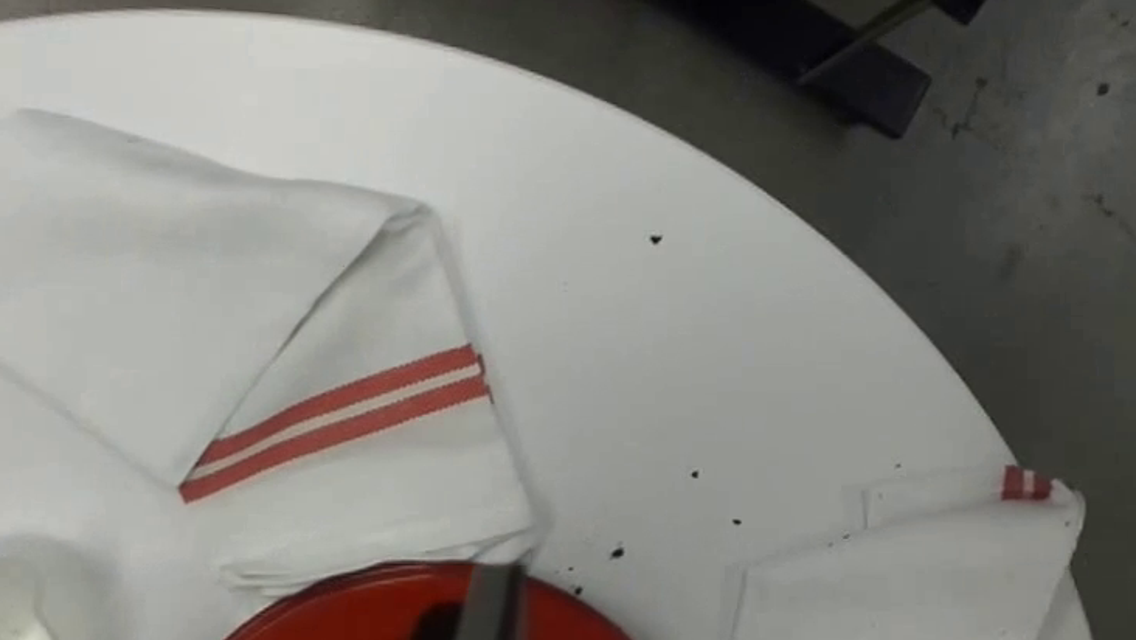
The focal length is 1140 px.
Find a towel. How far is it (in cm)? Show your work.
Pixel: (214, 302)
Edge pixels: (5, 119), (514, 555)
Span in pixels = √((514 - 5)² + (555 - 119)²) = 670 px
Real span ≈ 27.8 cm
Depth = focal length × real span / span in pixels = 1140 × 27.8 / 670 = 47.3 cm
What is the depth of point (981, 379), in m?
1.331
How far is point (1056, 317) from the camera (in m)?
1.330
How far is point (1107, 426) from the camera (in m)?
1.367
